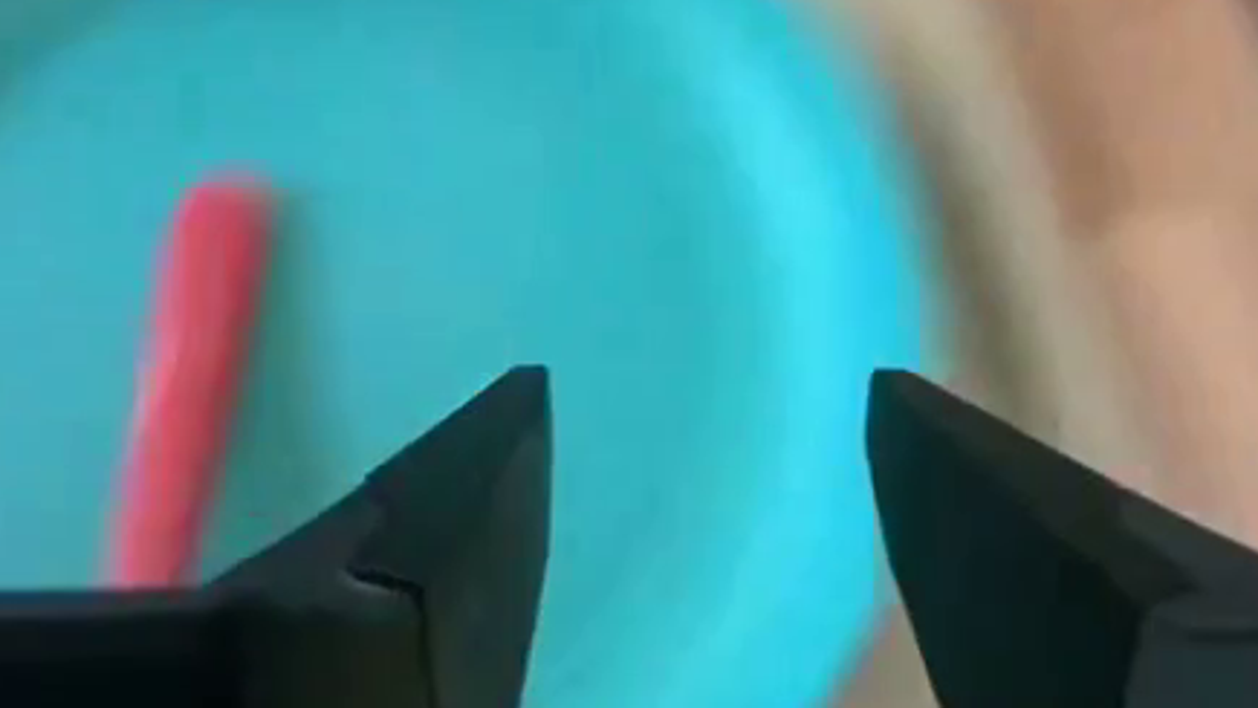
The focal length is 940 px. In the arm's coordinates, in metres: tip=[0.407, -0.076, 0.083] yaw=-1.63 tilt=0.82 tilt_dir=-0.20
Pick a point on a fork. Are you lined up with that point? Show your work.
Fork: pixel (177, 420)
Going straight down, the gripper lands at: (628, 547)
Offset right in the picture: about -0.092 m
Offset up in the picture: about 0.021 m
Picture right, in the arm's axes = (cos(yaw), sin(yaw)) = (cos(-1.63), sin(-1.63)) = (-0.059, -0.998)
Picture up, in the arm's axes = (-sin(yaw), cos(yaw)) = (0.998, -0.059)
Move = offset right * picture right + offset up * picture up = -0.092 * (-0.059, -0.998) + 0.021 * (0.998, -0.059) = (0.026, 0.091) m
New position = tip + move = (0.407, -0.076) + (0.026, 0.091) = (0.433, 0.015) m
Distance to move = sqrt(0.026^2 + 0.091^2) = 0.095 m
Lined up (within 0.02 m)? 0.095 >= 0.02, so no
